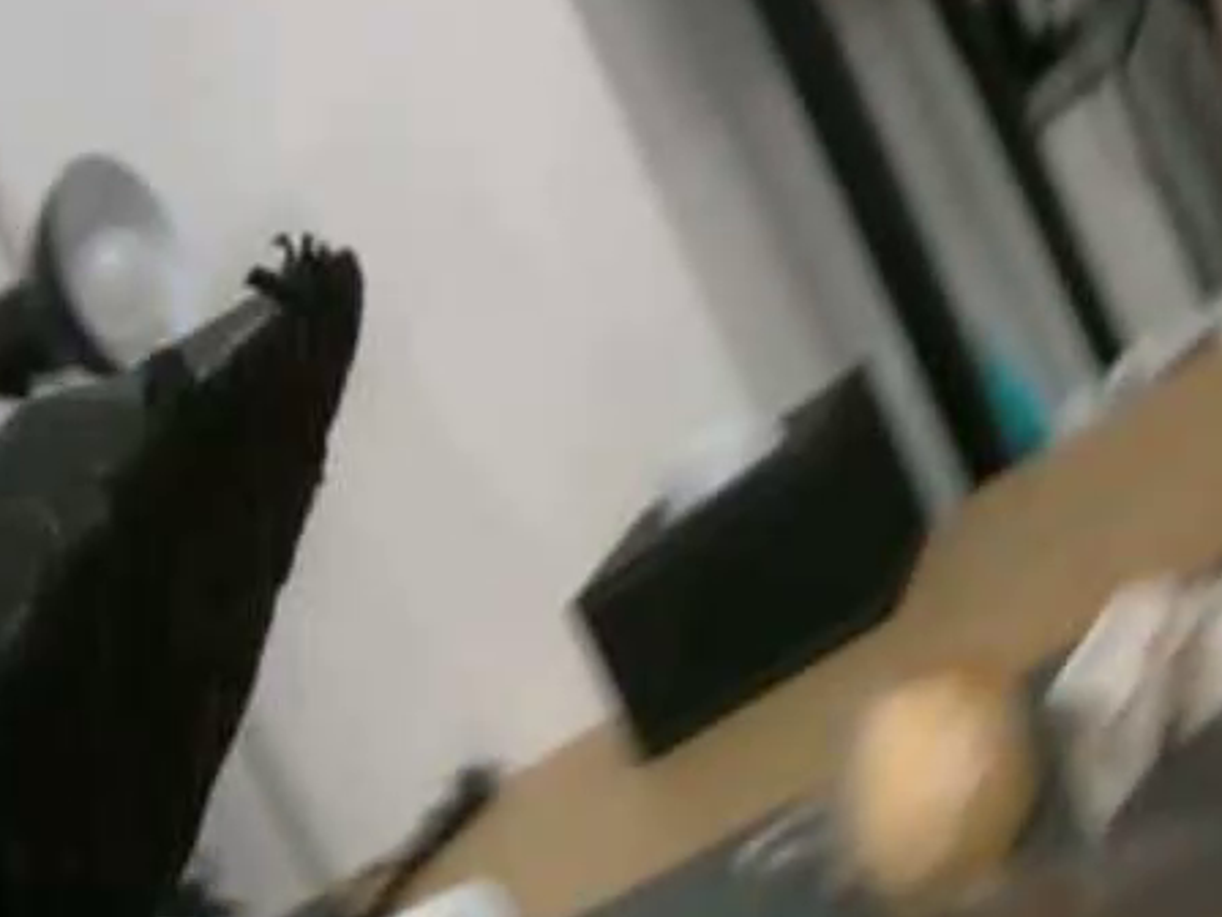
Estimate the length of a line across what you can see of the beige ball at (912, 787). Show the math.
True size ≈ 7.5 cm
Edges: (841, 787), (1035, 787)
Size in pixels = 1035 - 841 = 194 px
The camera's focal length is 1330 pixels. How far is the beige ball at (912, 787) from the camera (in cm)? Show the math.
Distance = focal length × true size / size in pixels = 1330 × 7.5 / 194 = 51.4 cm
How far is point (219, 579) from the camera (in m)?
0.10
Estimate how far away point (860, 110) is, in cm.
101.2
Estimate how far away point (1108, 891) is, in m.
0.43
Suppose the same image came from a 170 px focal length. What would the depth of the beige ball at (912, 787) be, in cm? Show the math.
Distance = focal length × true size / size in pixels = 170 × 7.5 / 194 = 6.6 cm
